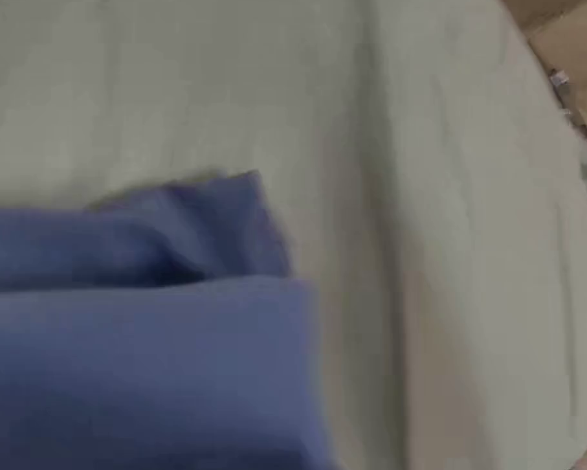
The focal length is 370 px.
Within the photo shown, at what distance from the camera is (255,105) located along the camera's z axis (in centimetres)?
13.4

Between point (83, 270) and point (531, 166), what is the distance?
1.148ft

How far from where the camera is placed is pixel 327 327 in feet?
0.392

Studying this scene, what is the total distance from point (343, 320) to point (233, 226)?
4.9 cm

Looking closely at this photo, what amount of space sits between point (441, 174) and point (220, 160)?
124 millimetres

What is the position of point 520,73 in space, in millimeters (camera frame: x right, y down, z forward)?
(275, -236, 406)

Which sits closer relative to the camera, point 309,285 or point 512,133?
point 309,285

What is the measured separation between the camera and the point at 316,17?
6.82 inches

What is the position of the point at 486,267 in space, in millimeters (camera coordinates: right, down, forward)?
(108, 15, 189)

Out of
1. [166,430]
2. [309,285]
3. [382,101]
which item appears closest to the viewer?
[166,430]

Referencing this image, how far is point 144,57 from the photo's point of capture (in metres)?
0.116

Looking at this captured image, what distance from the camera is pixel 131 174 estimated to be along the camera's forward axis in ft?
0.336

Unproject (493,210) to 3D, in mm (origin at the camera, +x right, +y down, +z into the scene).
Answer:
(126, -21, 215)

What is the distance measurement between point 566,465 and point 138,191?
0.326m

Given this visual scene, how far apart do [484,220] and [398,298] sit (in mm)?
101

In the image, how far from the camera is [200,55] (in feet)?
0.420

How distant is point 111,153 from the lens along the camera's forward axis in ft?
0.332

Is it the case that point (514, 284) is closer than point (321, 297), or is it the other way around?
point (321, 297)

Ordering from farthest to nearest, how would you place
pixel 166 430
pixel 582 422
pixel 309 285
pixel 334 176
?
pixel 582 422 > pixel 334 176 > pixel 309 285 > pixel 166 430

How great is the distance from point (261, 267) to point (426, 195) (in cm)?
10.1

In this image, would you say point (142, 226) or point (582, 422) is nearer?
point (142, 226)

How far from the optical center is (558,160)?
385mm

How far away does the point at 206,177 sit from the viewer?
0.114 metres
